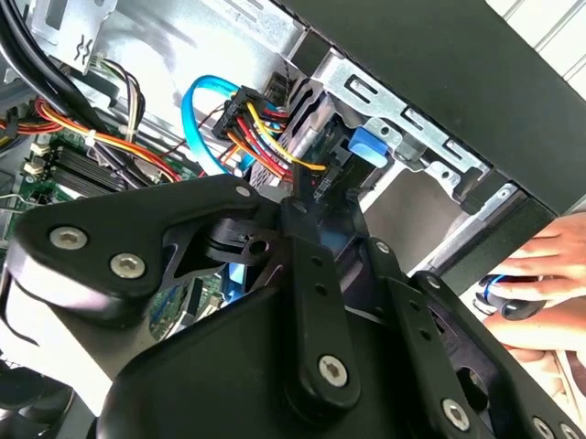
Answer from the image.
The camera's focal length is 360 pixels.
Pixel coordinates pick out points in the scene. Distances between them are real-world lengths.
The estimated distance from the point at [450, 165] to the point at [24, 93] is 259 mm.
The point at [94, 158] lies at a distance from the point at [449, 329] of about 290 mm.
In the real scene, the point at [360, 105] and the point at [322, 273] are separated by 70 mm, point to point.
